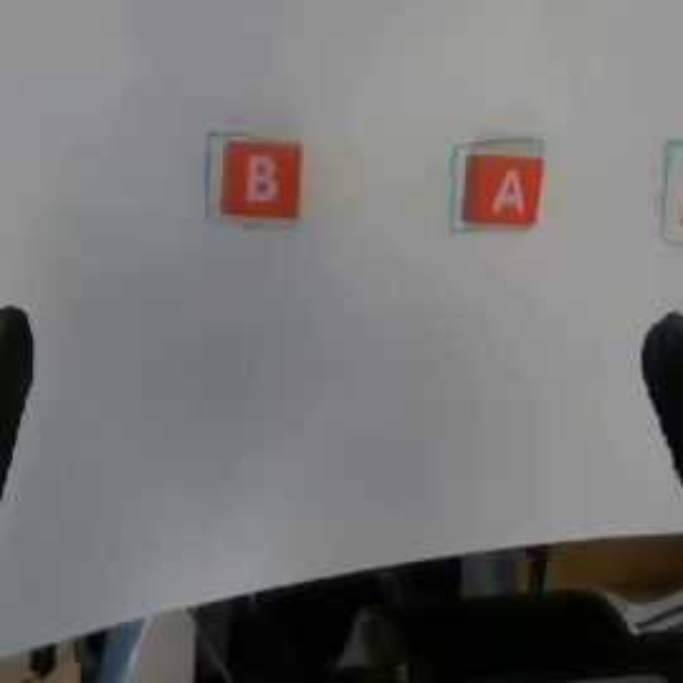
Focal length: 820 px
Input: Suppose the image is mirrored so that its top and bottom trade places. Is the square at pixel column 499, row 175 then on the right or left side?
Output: right
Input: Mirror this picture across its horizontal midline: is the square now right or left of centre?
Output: right
